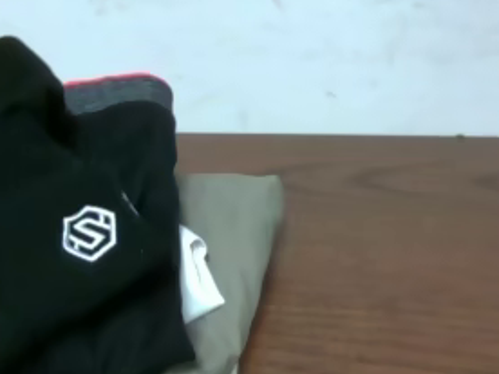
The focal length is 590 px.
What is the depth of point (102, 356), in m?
0.251
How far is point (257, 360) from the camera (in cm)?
33.8
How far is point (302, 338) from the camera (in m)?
0.353
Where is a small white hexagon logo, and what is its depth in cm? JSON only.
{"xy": [91, 226], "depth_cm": 23.5}
